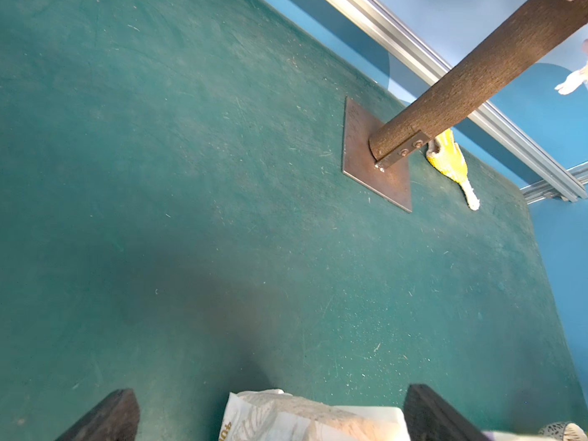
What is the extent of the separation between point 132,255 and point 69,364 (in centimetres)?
7.8

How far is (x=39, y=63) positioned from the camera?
219mm

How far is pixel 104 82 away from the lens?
0.801ft

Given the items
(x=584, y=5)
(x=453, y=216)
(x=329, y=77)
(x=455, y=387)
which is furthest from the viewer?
(x=453, y=216)

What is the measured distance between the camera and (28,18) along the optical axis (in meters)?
0.226

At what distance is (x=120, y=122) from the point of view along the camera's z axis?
240 millimetres

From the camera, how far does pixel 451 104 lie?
348 mm

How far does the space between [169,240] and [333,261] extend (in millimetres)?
183

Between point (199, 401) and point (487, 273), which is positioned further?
point (487, 273)

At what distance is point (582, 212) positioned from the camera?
700 mm

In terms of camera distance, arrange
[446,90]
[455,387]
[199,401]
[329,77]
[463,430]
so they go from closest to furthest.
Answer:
[463,430]
[199,401]
[446,90]
[455,387]
[329,77]

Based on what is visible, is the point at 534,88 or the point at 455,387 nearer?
the point at 455,387

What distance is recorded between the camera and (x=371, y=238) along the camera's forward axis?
0.379m

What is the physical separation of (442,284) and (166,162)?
413 millimetres

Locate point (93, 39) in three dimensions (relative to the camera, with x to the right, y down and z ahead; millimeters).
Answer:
(-188, -158, 252)

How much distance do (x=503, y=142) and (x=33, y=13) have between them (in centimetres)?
73.0

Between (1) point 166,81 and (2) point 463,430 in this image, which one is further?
(1) point 166,81

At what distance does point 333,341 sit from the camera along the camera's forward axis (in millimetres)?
291

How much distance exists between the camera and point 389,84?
0.543 metres

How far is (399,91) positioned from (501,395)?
0.496 metres

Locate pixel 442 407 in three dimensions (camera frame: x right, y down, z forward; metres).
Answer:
(0.042, 0.049, 0.081)

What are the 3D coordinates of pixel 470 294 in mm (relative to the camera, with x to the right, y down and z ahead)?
(281, 112, 471)

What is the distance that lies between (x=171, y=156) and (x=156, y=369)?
171 millimetres
